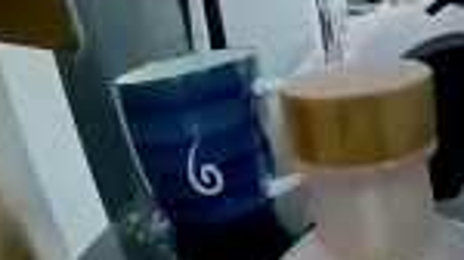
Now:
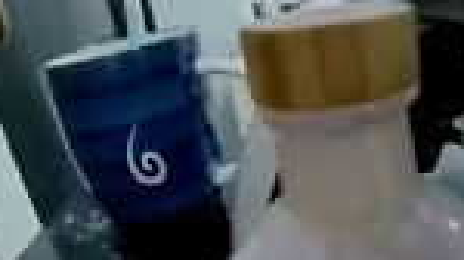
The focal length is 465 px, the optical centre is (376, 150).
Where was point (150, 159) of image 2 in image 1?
[208, 172]
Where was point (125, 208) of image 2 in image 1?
[184, 214]
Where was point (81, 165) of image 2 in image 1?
[146, 172]
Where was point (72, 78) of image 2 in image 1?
[139, 95]
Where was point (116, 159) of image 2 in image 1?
[177, 169]
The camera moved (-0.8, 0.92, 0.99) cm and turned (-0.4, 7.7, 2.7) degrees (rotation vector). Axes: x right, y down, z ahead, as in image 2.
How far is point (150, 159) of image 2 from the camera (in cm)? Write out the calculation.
Match in image 1: (208, 172)
Lens distortion: too large to triangulate
Estimated depth ≈ 19.2 cm
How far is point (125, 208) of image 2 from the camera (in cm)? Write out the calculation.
Match in image 1: (184, 214)
Lens distortion: too large to triangulate
Estimated depth ≈ 20.1 cm
